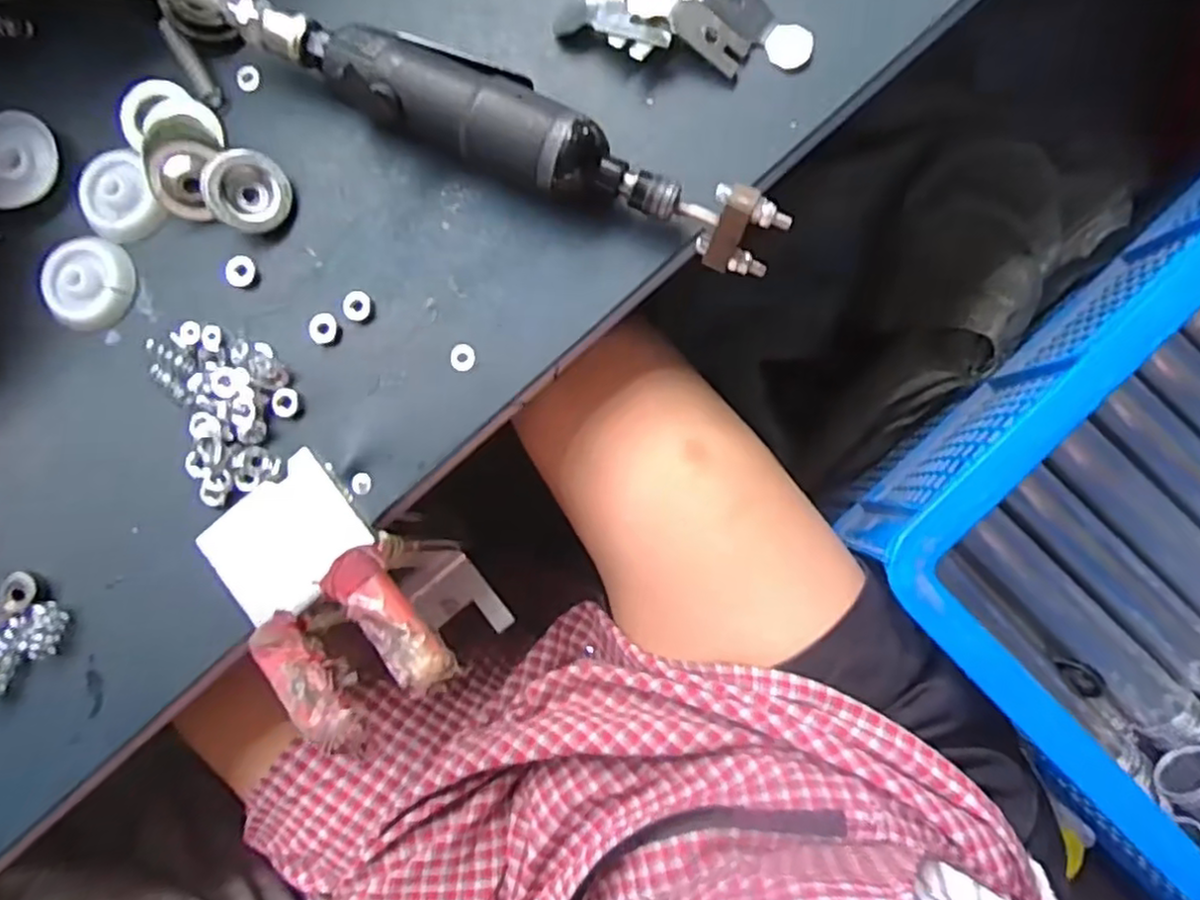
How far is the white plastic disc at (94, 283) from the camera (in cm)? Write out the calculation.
Endpoints: (39, 283), (137, 283)
Actual span ~ 5.1 cm
Apparent span = 137 - 39 = 98 px
Focal length ~ 700 px
Depth = focal length * actual span / apparent span = 700 * 5.1 / 98 = 36.4 cm
